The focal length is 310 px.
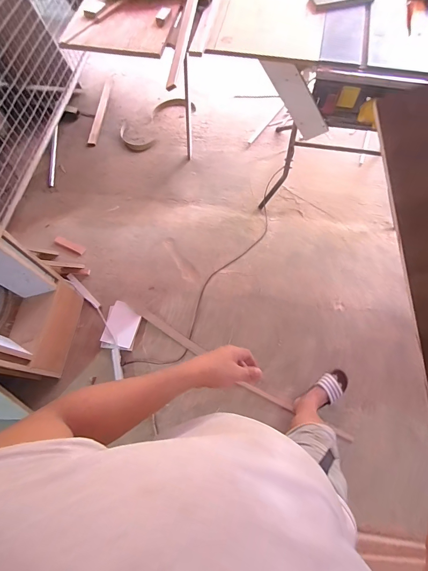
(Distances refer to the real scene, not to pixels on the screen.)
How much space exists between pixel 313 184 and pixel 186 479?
2.08 meters

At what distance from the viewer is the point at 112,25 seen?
1.26 meters

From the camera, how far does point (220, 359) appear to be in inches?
20.40

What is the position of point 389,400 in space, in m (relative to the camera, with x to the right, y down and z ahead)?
(0.807, 0.530, 1.411)

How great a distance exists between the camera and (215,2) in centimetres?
126.5

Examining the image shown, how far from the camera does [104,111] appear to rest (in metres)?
2.34

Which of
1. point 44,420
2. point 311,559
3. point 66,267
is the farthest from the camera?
point 66,267

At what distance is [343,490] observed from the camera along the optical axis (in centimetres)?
65.6

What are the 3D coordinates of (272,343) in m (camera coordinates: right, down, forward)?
(0.285, 0.282, 1.499)

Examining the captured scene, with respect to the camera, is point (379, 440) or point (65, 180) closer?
point (379, 440)

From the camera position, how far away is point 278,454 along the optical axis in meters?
0.36

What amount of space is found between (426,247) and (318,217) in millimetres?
1547

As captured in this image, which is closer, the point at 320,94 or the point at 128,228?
the point at 320,94

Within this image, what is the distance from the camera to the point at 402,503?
1231 mm

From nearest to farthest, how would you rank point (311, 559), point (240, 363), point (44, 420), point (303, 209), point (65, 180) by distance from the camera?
1. point (311, 559)
2. point (44, 420)
3. point (240, 363)
4. point (303, 209)
5. point (65, 180)

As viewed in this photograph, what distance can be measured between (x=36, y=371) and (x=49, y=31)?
211.9cm

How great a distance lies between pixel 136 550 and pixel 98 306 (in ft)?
4.89

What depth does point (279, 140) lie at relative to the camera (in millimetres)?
2226

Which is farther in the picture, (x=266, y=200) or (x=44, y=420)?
(x=266, y=200)

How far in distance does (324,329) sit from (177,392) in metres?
1.15

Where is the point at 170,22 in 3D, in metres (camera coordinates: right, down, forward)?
(-0.180, -1.092, 1.273)

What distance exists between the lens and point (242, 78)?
2.22 meters

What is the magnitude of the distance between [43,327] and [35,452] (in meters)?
1.29
